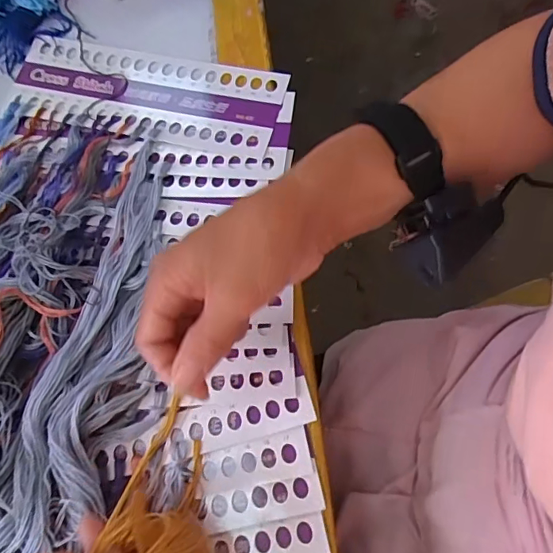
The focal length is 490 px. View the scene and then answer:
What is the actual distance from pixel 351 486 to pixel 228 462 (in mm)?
124

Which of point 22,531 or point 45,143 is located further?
point 45,143

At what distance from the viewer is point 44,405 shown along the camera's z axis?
321 mm

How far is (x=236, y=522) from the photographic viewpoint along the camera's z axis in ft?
1.019

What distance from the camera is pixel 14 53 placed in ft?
1.470

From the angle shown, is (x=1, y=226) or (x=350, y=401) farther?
(x=350, y=401)

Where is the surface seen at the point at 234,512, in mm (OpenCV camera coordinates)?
(-27, 151, 313)

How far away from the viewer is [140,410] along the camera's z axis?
33.6 cm

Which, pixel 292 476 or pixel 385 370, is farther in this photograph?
pixel 385 370

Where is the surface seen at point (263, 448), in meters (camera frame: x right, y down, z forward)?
(-0.008, 0.113, 0.322)

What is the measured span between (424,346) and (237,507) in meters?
0.208

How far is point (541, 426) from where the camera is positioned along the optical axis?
0.233 m

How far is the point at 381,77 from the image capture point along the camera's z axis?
131.4 centimetres

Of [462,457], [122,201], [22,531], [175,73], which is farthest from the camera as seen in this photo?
[175,73]

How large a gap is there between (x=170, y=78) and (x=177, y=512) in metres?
0.342

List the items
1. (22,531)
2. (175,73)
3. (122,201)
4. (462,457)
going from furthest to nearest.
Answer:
(175,73), (122,201), (462,457), (22,531)

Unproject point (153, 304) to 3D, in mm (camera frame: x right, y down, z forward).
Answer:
(-67, 15, 266)

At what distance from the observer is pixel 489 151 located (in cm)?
30.0

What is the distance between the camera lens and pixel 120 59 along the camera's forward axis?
0.435 meters

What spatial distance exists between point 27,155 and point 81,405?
22.0 centimetres

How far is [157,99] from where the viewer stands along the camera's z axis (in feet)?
1.375

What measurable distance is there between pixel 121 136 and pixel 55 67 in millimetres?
108

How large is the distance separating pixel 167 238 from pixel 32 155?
0.474ft
